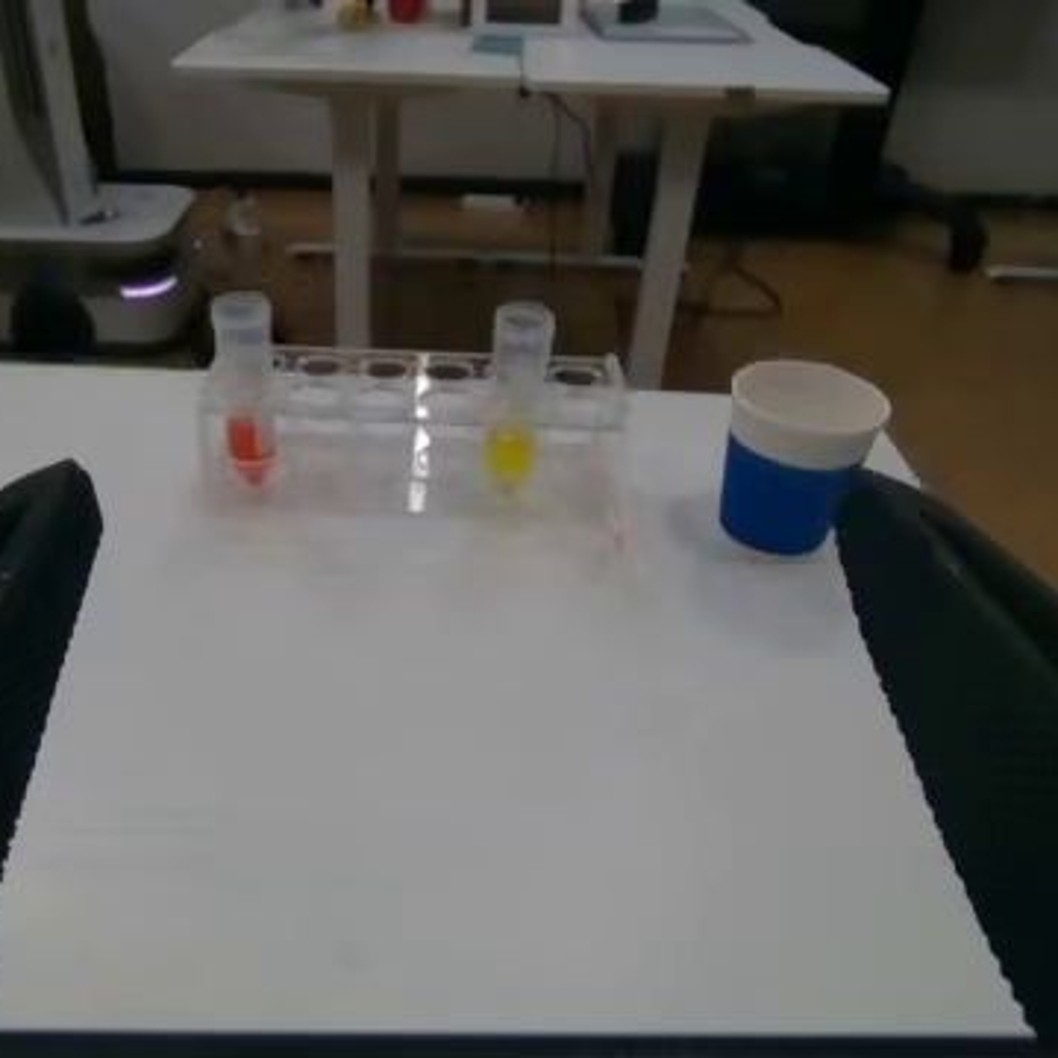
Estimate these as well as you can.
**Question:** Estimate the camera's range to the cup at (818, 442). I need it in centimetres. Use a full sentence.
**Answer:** The depth of the cup at (818, 442) is 46.8 centimetres.

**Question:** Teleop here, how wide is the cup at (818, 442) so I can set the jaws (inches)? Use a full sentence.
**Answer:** The cup at (818, 442) has a width of 2.5 inches.

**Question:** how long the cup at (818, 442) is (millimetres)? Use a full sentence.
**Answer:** From one end to the other, the cup at (818, 442) is roughly 109 millimetres.

